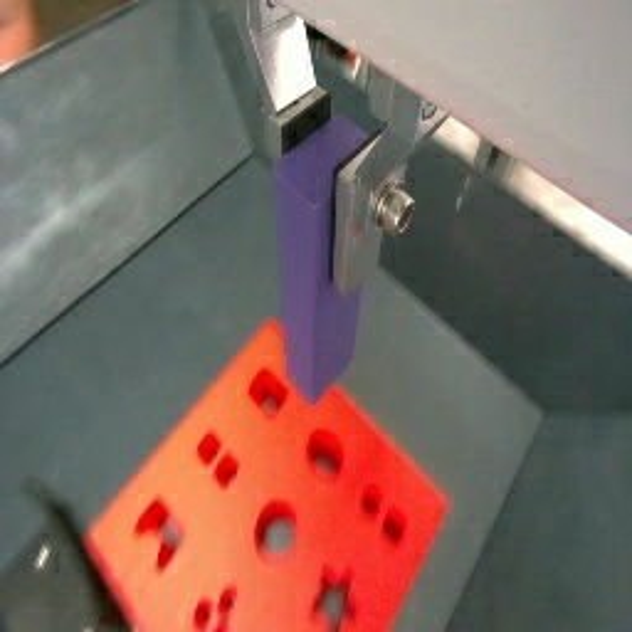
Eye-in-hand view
From the camera, how far is the board @ <248, 482>? (Unit: cm) Digits only.
=> 35.5
What's the distance to the spot at <453, 586> from the camera position? (Unit: cm) Digits only.
=> 36.5
How far is the spot at <223, 398> from where the picture was taken? (Unit: cm) Digits only.
=> 39.0
Estimate the distance that separates the spot at <453, 586> and the spot at <223, 398>. (Unit: cm) Digits only.
=> 26.1
